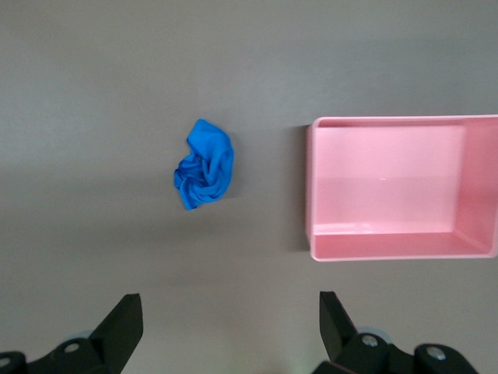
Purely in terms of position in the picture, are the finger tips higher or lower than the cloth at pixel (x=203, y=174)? lower
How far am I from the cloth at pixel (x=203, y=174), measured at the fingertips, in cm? about 41.9 centimeters
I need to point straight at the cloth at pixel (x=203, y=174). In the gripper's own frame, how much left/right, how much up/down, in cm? left: 7.4 centimeters, up: 3.8 centimeters
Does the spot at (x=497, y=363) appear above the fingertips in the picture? no
